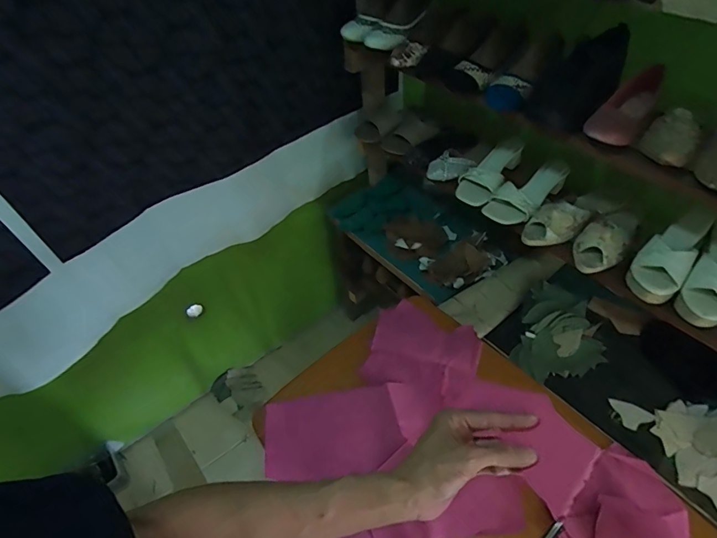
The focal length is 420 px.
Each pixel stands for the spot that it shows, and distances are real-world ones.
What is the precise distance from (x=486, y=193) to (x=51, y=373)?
114.6 centimetres

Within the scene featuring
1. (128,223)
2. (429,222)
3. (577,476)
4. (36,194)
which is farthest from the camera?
(429,222)

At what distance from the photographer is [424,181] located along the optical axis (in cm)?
133.1

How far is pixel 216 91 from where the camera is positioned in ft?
3.15

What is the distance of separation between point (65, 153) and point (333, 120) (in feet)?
2.20

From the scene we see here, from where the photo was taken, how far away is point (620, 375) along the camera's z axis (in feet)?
3.29

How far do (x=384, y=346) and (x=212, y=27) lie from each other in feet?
2.44

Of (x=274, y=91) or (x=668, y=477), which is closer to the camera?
(x=668, y=477)

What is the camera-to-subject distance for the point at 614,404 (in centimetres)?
88.3

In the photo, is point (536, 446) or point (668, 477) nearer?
point (536, 446)

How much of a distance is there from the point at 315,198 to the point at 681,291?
970 mm

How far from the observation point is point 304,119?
1.16m

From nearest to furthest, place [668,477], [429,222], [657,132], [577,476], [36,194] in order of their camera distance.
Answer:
[577,476]
[657,132]
[668,477]
[36,194]
[429,222]

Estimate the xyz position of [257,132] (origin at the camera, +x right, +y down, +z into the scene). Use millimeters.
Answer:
(-266, -359, 1102)

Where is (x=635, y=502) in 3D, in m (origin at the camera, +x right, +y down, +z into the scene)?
(0.444, 0.373, 0.670)

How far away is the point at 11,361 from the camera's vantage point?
0.97 m

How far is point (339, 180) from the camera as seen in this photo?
136.4cm

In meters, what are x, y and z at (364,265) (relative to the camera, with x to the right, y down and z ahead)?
(0.020, -0.012, 1.420)

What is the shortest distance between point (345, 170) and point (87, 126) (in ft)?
2.33

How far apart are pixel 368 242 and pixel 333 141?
1.028ft

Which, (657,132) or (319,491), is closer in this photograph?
(319,491)

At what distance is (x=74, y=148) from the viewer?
0.85m

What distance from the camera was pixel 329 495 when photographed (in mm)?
392
